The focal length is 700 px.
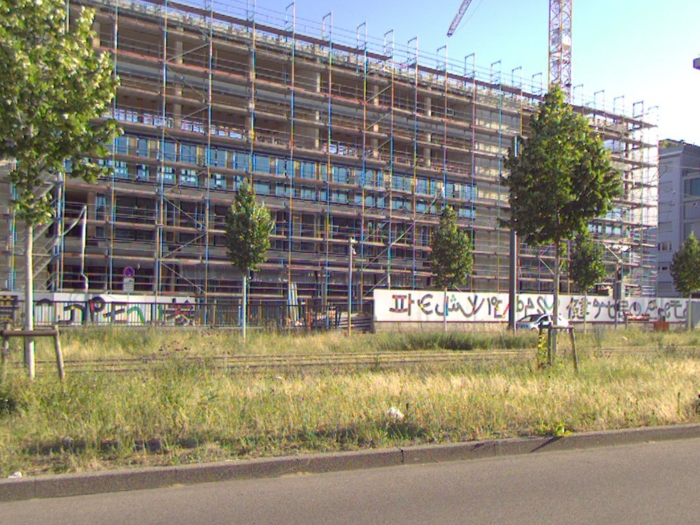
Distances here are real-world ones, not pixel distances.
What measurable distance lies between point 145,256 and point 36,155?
36.8 metres

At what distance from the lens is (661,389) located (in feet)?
32.0

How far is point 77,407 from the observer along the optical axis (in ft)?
26.0

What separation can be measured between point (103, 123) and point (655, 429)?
750cm

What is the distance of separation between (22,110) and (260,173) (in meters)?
40.8

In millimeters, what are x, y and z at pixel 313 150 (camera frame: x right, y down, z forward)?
(-2678, -7828, 51319)

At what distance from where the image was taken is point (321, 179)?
168ft

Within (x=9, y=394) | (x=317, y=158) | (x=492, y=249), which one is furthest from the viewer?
(x=492, y=249)

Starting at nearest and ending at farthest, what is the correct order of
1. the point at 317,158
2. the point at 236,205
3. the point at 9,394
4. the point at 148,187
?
the point at 9,394
the point at 236,205
the point at 148,187
the point at 317,158

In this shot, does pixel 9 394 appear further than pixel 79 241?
No

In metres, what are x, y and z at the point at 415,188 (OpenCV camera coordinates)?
(5.21, -5.59, 56.06)

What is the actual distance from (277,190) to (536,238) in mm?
37080

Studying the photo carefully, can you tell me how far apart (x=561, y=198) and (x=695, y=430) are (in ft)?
22.6

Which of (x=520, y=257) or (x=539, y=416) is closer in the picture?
(x=539, y=416)

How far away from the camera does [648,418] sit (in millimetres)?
7928

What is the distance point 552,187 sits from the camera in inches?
557

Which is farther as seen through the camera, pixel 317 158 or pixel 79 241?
pixel 317 158

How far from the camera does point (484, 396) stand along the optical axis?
370 inches

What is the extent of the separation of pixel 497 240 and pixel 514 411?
5649 centimetres

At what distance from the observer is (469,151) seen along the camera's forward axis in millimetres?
61864

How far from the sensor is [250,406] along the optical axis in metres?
8.09

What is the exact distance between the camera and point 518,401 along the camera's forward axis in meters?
8.56

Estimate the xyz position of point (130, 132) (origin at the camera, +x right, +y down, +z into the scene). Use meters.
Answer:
(-14.06, -7.98, 45.03)
